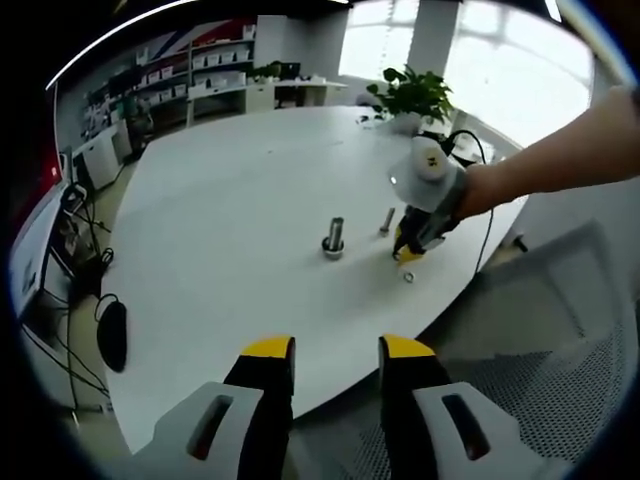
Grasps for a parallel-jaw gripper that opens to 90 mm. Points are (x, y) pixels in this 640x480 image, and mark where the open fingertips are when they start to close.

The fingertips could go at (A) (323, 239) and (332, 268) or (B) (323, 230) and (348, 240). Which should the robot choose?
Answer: B

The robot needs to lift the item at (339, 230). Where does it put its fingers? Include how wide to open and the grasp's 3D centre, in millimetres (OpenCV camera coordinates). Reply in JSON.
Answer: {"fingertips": [[321, 224], [344, 251]], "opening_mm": 62, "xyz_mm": [-2, -9, 311]}

